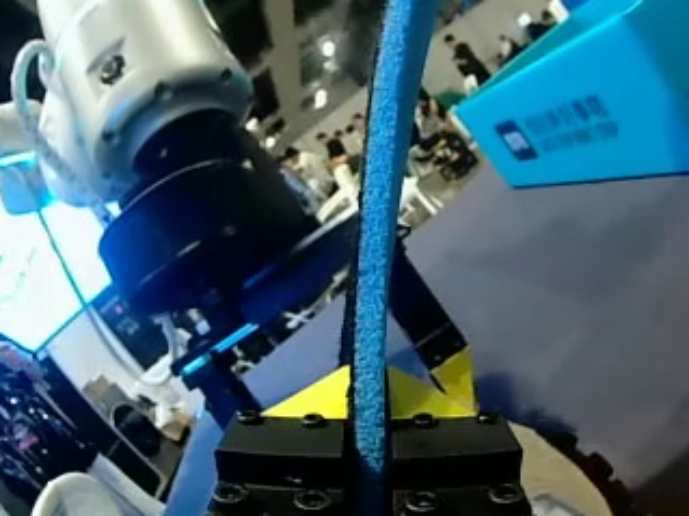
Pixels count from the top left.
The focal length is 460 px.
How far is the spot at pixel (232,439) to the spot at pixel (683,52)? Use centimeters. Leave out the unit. 37.6
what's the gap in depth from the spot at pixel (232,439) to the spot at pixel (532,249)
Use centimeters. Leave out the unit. 33.4
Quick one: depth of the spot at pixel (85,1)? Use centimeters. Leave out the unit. 19.0
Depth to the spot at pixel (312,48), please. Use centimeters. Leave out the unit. 683.9
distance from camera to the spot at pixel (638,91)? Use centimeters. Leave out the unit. 28.2
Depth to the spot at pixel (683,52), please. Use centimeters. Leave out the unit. 24.9
